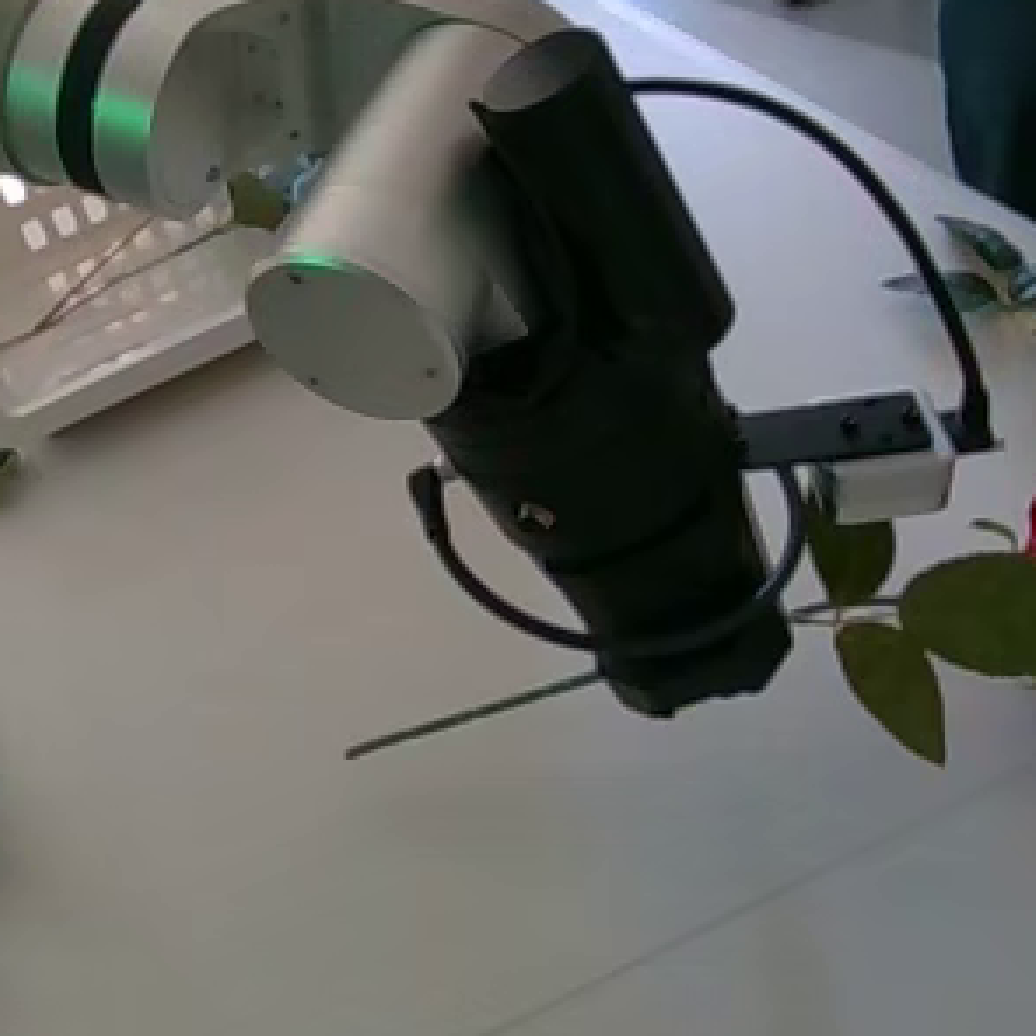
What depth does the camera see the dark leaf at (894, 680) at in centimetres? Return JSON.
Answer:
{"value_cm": 48.8}
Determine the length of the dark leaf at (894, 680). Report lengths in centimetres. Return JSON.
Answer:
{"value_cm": 5.4}
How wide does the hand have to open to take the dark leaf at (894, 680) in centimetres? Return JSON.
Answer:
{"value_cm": 2.8}
